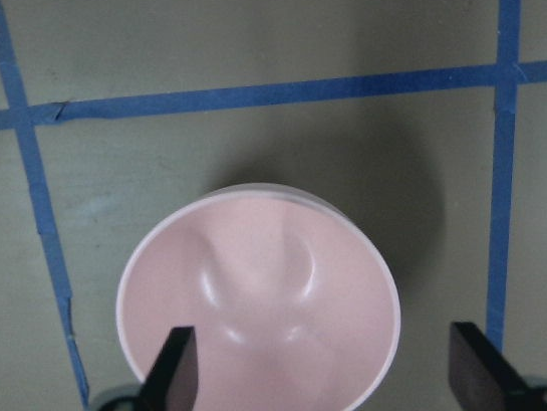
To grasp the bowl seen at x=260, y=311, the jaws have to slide left.
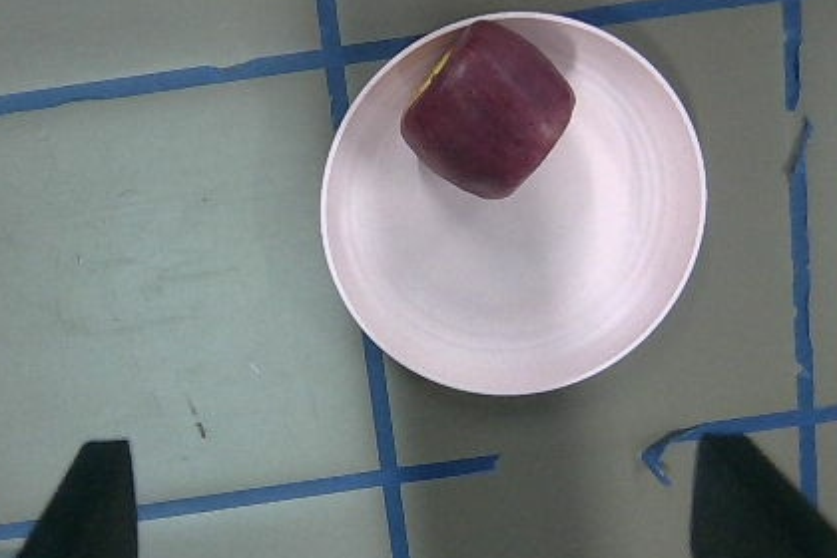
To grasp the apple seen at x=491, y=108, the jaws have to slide right.
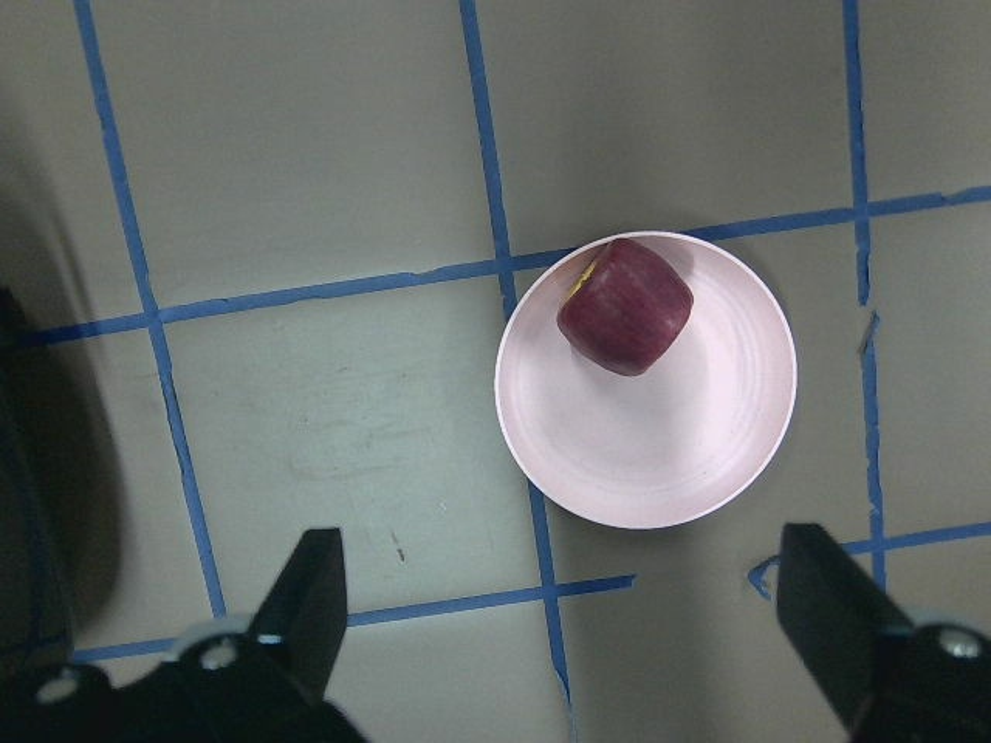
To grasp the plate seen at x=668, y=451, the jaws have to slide right.
